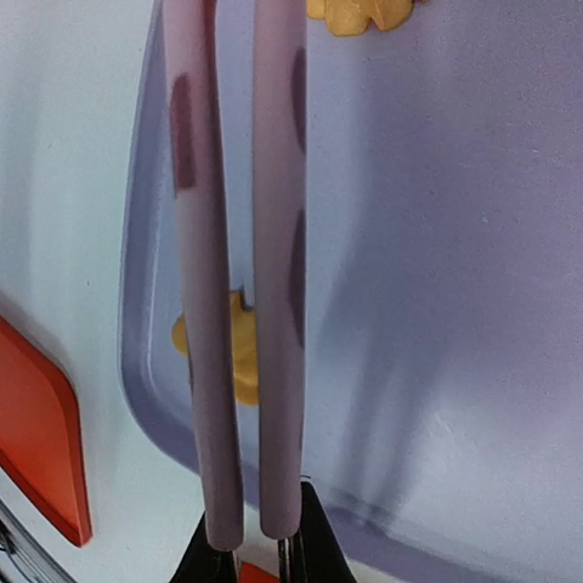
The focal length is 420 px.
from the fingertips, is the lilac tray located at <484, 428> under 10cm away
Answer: Yep
